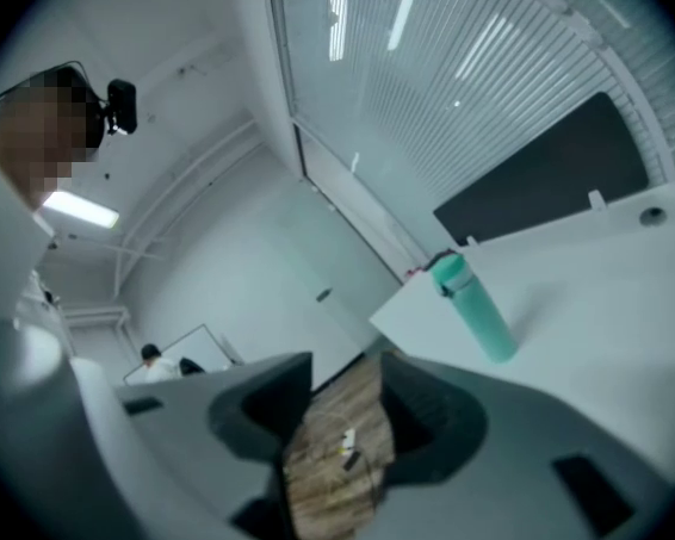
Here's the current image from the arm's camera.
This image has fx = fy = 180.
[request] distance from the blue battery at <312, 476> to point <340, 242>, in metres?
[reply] I can't see the blue battery here.
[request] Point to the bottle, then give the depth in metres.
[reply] <475, 306>, 0.24 m
